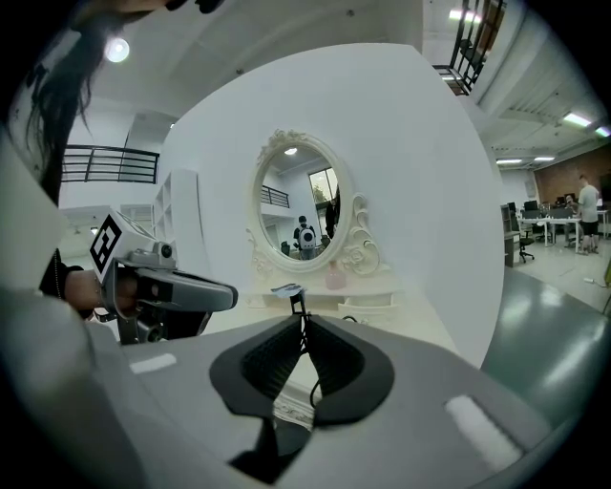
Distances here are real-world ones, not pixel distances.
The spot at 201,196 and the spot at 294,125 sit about 102.2 centimeters from each other.
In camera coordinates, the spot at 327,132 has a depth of 53.6 centimeters.
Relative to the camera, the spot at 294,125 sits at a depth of 59.7 centimeters.
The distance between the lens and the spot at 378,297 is 40.9 centimeters.
